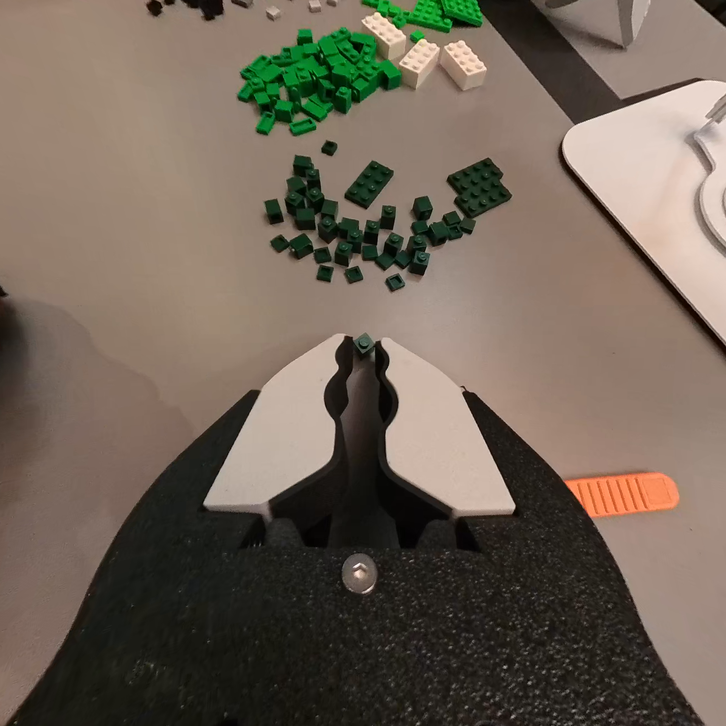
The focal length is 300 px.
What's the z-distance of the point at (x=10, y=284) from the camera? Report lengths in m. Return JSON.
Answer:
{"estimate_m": 0.16}
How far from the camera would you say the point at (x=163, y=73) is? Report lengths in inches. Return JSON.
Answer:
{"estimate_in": 8}
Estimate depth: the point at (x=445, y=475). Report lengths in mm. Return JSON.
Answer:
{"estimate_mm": 70}
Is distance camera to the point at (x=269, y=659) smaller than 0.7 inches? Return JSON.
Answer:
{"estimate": false}
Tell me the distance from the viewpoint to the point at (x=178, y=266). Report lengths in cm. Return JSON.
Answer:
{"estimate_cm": 17}
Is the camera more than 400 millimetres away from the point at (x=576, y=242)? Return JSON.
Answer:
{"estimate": false}
